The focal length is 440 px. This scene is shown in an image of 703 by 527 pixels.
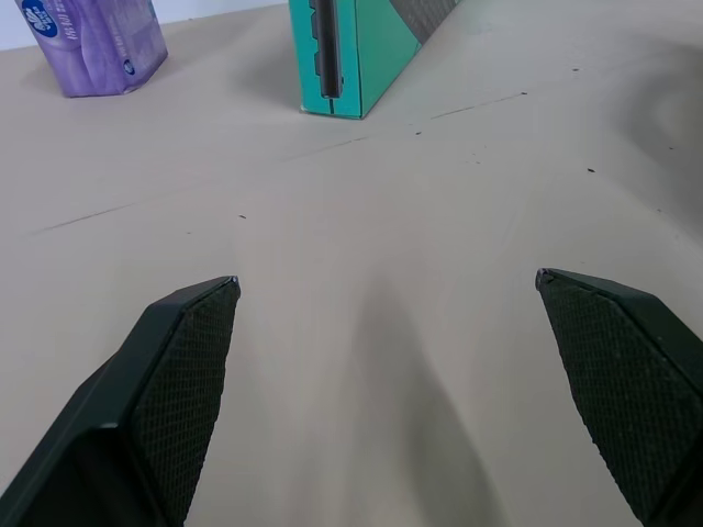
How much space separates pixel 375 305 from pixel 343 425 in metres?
0.048

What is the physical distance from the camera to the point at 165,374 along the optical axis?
64 millimetres

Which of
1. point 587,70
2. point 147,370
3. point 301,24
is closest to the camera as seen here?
point 147,370

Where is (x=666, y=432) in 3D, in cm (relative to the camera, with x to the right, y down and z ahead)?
(4.5, 2.4, 6.1)

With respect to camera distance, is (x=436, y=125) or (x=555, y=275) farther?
(x=436, y=125)

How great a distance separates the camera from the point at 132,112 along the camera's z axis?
0.317m

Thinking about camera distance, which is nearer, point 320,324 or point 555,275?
point 555,275

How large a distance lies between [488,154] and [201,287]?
0.660 ft

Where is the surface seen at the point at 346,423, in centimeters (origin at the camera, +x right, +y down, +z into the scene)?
(-0.2, 5.0, 13.5)

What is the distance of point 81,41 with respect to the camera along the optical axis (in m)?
0.313

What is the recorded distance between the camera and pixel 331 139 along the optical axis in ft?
0.882

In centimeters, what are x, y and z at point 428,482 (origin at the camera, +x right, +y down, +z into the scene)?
(2.2, 6.2, 12.1)

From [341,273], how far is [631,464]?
126mm

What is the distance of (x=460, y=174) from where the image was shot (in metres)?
0.231

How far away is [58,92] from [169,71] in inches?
3.54

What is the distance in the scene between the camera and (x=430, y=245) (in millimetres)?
188

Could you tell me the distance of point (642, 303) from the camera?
0.236 ft

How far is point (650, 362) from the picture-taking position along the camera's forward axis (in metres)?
0.064

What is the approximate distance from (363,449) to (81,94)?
358mm

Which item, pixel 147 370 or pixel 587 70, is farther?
pixel 587 70

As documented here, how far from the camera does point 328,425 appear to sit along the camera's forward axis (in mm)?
135

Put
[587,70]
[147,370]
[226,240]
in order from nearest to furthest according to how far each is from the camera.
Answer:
1. [147,370]
2. [226,240]
3. [587,70]
